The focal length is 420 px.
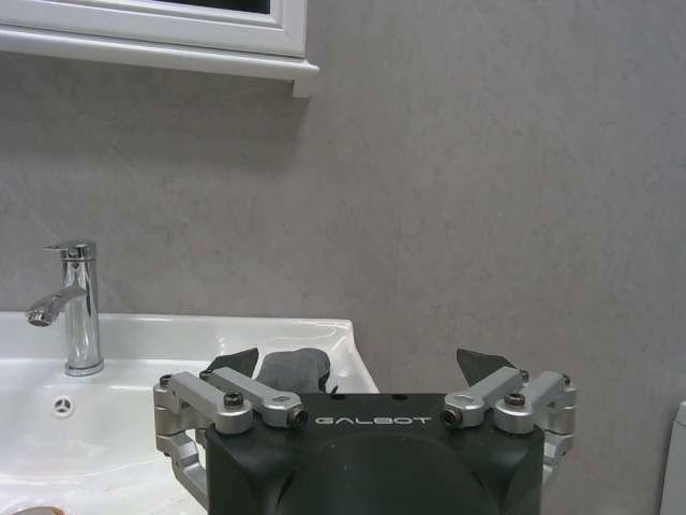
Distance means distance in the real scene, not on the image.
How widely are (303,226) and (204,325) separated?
226 millimetres

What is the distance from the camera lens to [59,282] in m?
0.65

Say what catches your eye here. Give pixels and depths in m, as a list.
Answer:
- towel (293, 366): 0.551 m

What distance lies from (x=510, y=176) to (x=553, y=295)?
238 millimetres

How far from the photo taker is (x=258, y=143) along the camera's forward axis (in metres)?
0.67

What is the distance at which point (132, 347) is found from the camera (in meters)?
0.65

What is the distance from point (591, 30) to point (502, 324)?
54.2 cm

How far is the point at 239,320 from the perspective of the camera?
682mm

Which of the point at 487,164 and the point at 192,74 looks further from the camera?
the point at 487,164

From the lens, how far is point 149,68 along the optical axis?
0.63 m

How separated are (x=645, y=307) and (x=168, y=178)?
2.970 ft

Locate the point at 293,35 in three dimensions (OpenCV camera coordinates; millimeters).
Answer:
(-58, -300, 552)

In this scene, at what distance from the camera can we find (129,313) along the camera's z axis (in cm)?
67.4

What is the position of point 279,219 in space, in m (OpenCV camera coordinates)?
(-0.095, -0.068, 0.689)

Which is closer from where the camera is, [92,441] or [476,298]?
[92,441]

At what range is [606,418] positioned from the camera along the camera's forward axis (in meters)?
0.82

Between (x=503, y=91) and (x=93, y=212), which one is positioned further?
(x=503, y=91)

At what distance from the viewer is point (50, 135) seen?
24.62 inches
